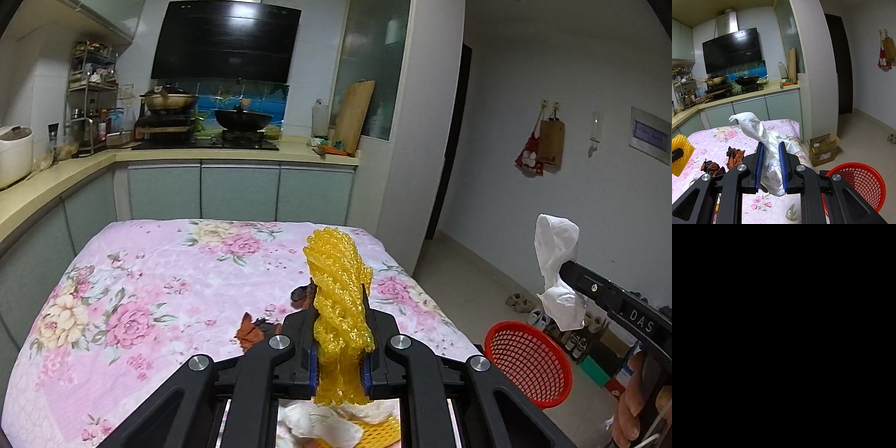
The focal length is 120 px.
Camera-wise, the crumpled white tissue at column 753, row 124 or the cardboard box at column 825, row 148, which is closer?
crumpled white tissue
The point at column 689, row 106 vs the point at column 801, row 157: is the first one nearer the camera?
No.
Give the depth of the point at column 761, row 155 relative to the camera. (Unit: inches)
4
